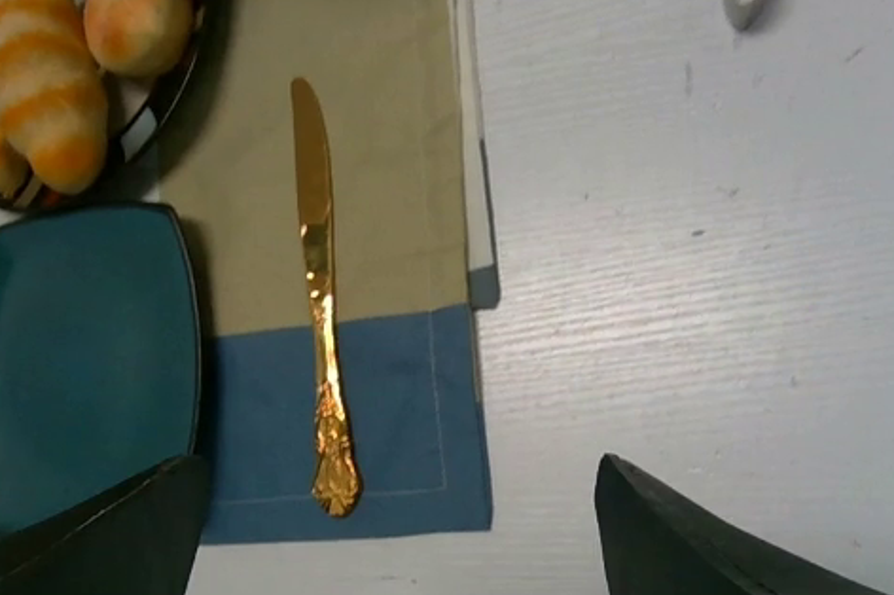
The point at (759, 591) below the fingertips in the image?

Yes.

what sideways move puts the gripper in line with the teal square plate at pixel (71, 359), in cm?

19.7cm to the left.

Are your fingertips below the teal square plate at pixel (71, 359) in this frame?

Yes.

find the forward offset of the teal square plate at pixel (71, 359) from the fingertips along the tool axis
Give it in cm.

19.3cm.

